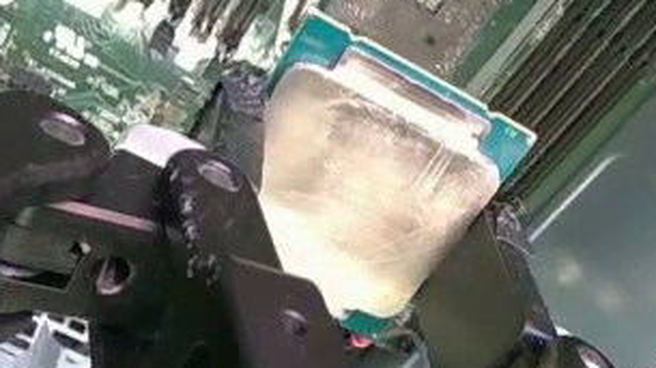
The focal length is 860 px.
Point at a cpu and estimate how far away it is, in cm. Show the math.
Position in the image: (373, 203)
Endpoints: (265, 126), (458, 239)
Apparent size = sqrt((458 - 265)^2 + (239 - 126)^2) = 224 px
Real size ≈ 4.0 cm
Depth = focal length * real size / apparent size = 860 * 4.0 / 224 = 15.4 cm
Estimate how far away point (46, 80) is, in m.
0.31
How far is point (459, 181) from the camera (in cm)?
14.5
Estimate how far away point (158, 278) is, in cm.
10.6
